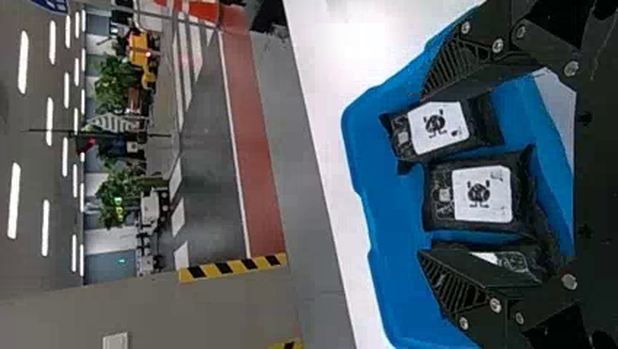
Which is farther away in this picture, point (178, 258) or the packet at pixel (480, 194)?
Point (178, 258)

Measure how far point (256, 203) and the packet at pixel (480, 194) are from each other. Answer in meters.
2.89m

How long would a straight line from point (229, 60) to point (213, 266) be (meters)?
2.49m

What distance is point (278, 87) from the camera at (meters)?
2.54m

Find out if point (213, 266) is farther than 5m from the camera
No

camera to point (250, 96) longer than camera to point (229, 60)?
No

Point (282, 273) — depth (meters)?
2.40m

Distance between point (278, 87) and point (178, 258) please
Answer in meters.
6.38m

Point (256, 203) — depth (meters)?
3.11m

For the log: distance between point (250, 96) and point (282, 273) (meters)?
1.74m

